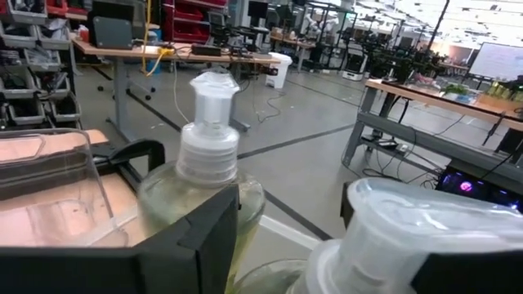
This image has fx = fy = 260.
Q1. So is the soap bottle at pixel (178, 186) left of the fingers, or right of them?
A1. left

